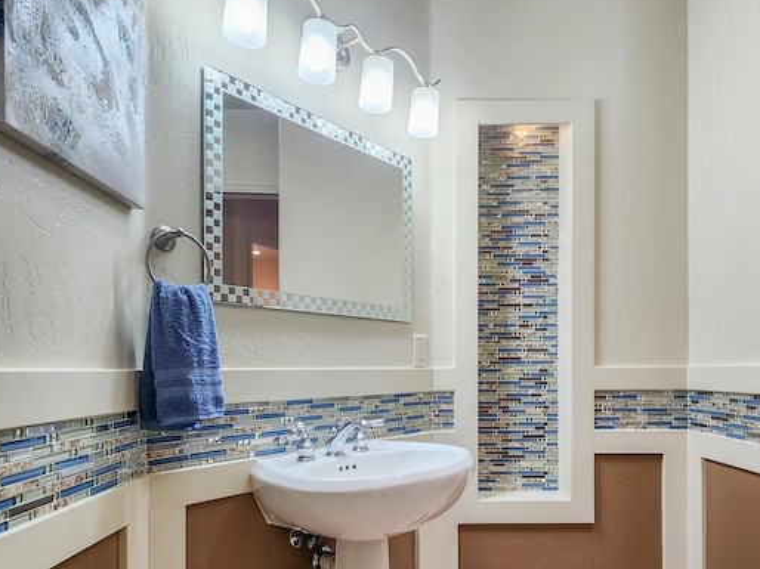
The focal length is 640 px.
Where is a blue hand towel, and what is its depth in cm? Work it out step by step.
Pixel: (181, 359)
Endpoints: (178, 429), (182, 285)
Apparent span = √((182 - 178)² + (429 - 285)²) = 144 px
Real span ≈ 31.4 cm
Depth = focal length · real span / apparent span = 640 · 31.4 / 144 = 139.6 cm
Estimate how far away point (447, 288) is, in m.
2.218
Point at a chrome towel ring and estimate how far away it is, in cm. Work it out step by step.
Pixel: (169, 244)
Endpoints: (150, 240), (210, 257)
Apparent span = √((210 - 150)² + (257 - 240)²) = 62 px
Real span ≈ 14.7 cm
Depth = focal length · real span / apparent span = 640 · 14.7 / 62 = 151.7 cm
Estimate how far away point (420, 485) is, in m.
1.476
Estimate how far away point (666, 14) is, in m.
2.231
